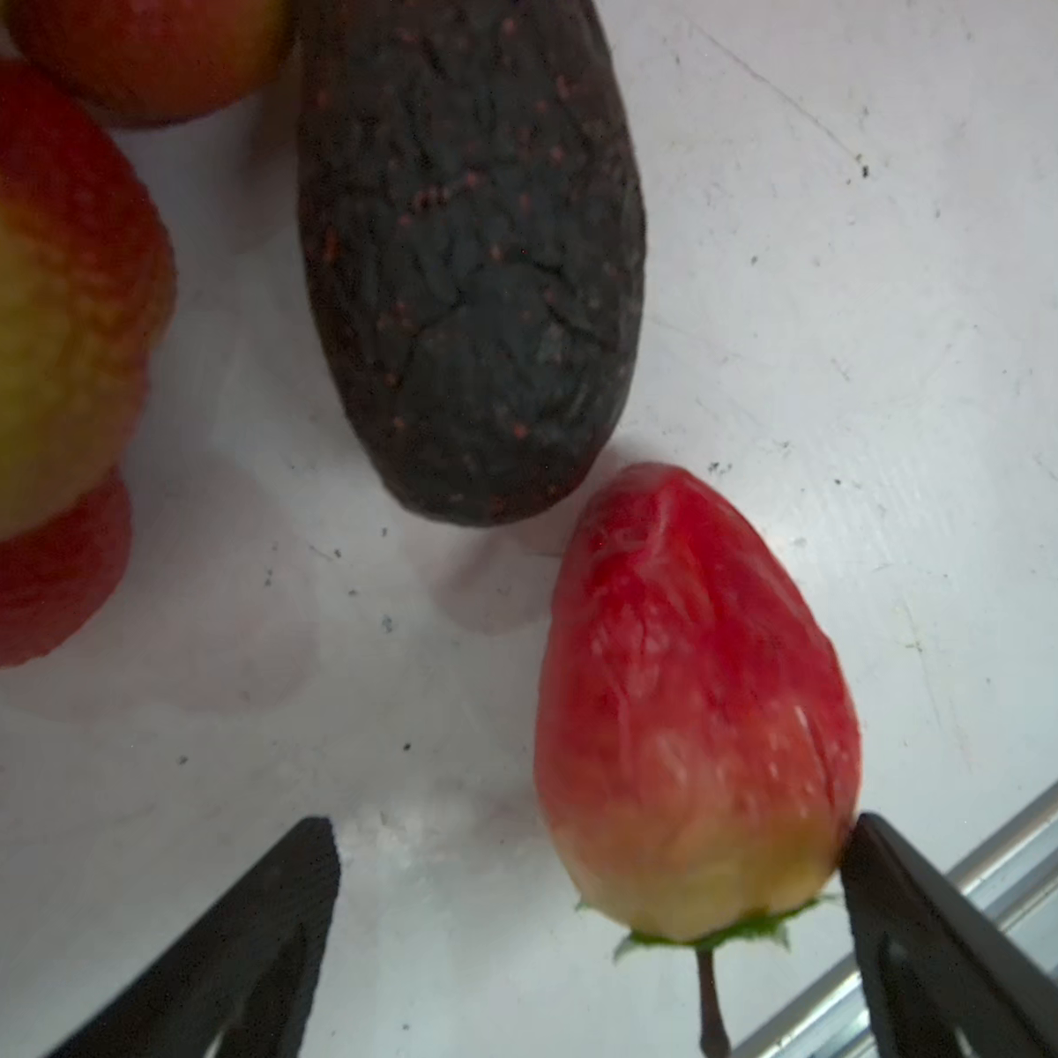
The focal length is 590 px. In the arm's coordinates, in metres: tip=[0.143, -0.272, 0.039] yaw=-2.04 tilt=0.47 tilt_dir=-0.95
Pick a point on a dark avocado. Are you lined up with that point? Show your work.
Dark avocado: at (469, 257)
Where the gripper would land: (536, 766)
Offset right in the image ≈ -0.016 m
Offset up in the image ≈ 0.082 m
Image right, in the arm's axes = (cos(yaw), sin(yaw)) = (cos(-2.04), sin(-2.04)) = (-0.452, -0.892)
Image up, in the arm's axes = (-sin(yaw), cos(yaw)) = (0.892, -0.452)
Move = offset right × image right + offset up × image up = -0.016 × (-0.452, -0.892) + 0.082 × (0.892, -0.452) = (0.080, -0.023) m
Target = tip + move = (0.143, -0.272) + (0.080, -0.023) = (0.223, -0.295) m
Distance to move = √(0.080² + (-0.023)²) = 0.083 m
Lined up (within 0.02 m)? 0.083 ≥ 0.02, so no
